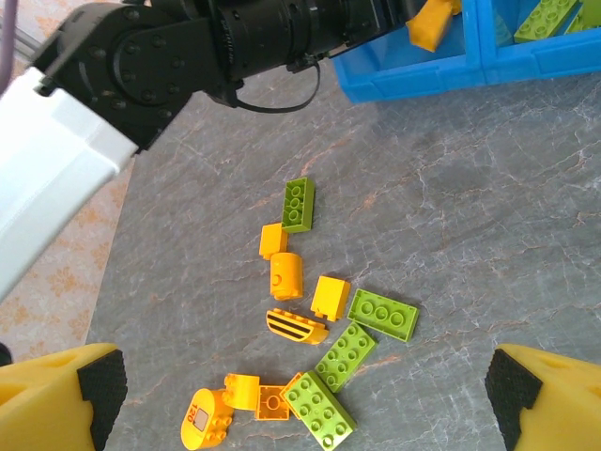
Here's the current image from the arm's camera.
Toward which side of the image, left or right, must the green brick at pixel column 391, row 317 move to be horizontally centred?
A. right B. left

B

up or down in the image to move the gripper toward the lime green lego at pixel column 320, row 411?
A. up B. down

B

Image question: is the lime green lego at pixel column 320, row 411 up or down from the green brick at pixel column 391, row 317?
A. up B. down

B

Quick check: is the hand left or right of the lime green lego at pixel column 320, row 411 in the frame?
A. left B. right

A

